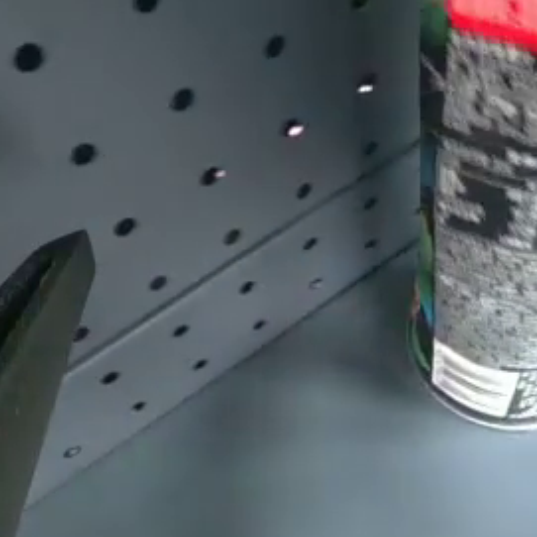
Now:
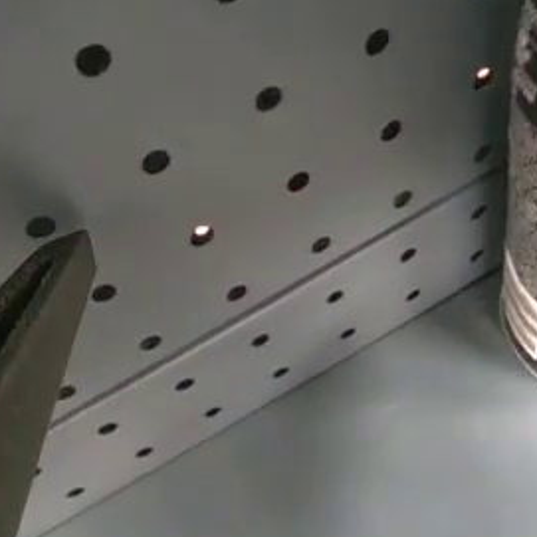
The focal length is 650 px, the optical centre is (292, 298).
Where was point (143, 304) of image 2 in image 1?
hidden
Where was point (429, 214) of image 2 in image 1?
[327, 206]
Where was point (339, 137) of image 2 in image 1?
[246, 133]
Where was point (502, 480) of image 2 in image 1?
[409, 444]
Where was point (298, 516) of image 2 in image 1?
[226, 497]
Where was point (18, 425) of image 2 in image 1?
on the gripper
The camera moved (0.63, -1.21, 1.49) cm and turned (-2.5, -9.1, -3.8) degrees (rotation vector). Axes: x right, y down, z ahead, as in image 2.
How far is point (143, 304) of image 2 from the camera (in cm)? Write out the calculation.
Same point in image 1: hidden, so can't triangulate
Estimated depth ~ 15.2 cm
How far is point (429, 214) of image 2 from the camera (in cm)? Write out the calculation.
Same point in image 1: (327, 206)
Lens distortion: small
Corrected for the turn = (327, 206) rotated by (2.5, 9.1, 3.8) degrees = (440, 181)
Parallax in y = 181 - 214 = -33 px
Pixels from centre = 181 - 298 = -117 px
Depth = (focal length * move down - pixels from centre * move ahead) / parallax = (650 * (-1.21) - (-117) * 1.49) / (-33) = (-786.5 - (-174.33)) / (-33) = -612.17 / (-33) = 18.6 cm
